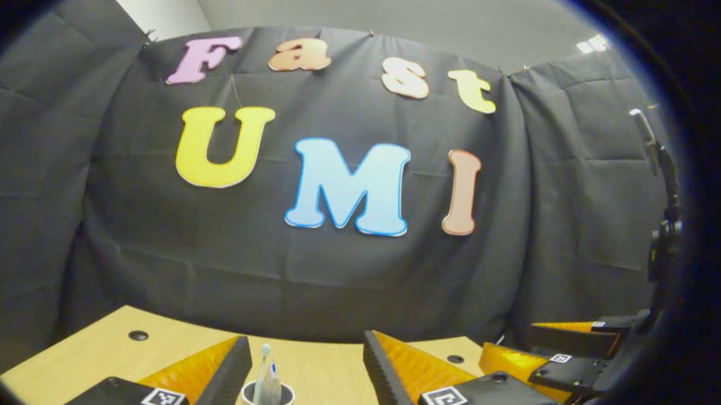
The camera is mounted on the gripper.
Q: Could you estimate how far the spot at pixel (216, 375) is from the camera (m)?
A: 0.074
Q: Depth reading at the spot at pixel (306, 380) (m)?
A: 0.459
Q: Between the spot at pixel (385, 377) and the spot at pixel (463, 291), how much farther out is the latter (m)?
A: 0.824
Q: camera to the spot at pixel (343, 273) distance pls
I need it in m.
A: 0.817
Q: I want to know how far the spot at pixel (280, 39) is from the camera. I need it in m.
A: 0.912
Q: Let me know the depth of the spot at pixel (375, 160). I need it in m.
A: 0.894
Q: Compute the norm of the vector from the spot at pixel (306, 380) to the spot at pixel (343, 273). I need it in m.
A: 0.423
